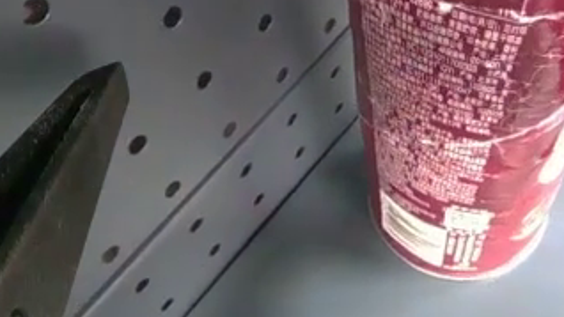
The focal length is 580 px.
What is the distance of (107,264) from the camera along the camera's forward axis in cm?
16.6

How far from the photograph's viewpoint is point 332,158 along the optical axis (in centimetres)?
23.8

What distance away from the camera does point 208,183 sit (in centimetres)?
18.3

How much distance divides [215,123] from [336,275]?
0.08 meters

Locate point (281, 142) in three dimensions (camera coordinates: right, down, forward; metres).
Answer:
(0.000, -0.006, 0.205)

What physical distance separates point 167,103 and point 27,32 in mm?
46

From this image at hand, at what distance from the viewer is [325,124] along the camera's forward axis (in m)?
0.23

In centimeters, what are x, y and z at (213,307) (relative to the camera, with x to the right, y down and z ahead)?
(-2.5, 5.4, 21.6)

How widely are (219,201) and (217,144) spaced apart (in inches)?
1.00

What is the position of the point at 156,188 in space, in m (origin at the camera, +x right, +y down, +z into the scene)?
(-0.035, 0.008, 0.164)

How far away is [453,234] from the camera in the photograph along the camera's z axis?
17.0 centimetres

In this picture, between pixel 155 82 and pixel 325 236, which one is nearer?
pixel 155 82

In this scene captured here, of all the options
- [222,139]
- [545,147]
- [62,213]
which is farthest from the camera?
[222,139]

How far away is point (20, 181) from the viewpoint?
9.4 cm

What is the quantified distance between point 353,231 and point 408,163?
79 mm

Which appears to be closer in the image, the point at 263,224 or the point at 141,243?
the point at 141,243

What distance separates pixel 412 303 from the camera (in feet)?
0.68

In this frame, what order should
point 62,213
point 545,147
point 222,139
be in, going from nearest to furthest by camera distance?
point 62,213 < point 545,147 < point 222,139

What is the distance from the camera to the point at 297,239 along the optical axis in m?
0.22

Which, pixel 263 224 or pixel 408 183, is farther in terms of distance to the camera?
pixel 263 224

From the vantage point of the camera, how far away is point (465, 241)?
0.17 m

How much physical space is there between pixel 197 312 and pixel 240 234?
0.105 ft
